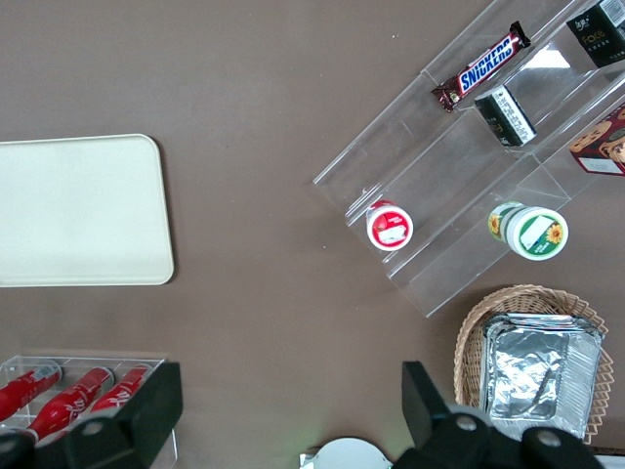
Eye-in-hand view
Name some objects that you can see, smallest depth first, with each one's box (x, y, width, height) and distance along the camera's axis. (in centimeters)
1. white round object: [504, 207, 64, 54], 36.6 cm
2. black small box: [475, 85, 61, 62], 41.0 cm
3. white round object: [366, 200, 47, 51], 42.3 cm
4. brown chocolate bar: [432, 21, 99, 91], 48.4 cm
5. clear acrylic shelf: [314, 0, 311, 316], 58.2 cm
6. woven wicker basket: [454, 285, 159, 159], 59.9 cm

